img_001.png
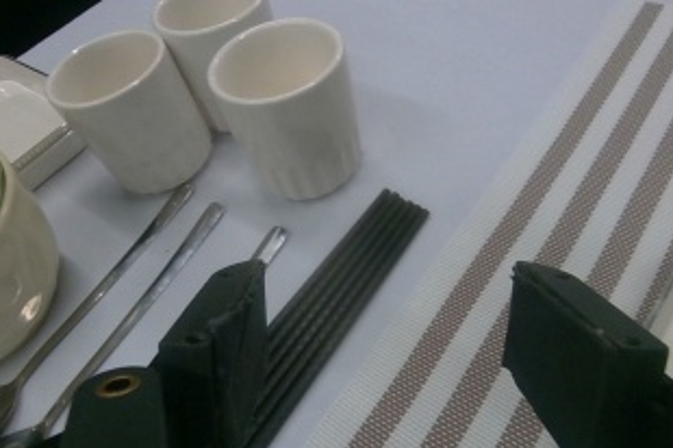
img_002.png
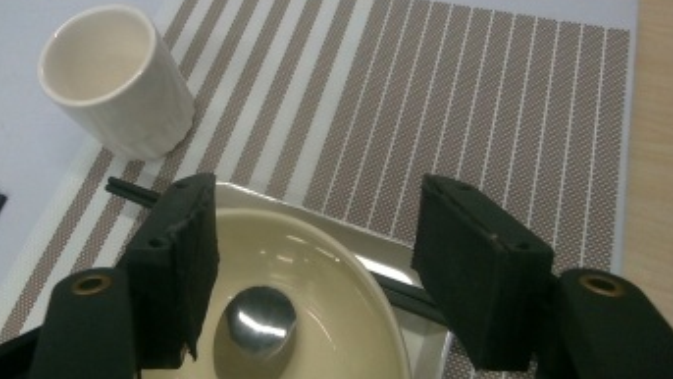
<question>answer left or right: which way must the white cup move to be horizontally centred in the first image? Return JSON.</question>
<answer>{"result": "right"}</answer>
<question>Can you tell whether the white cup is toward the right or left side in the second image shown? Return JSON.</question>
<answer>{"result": "left"}</answer>
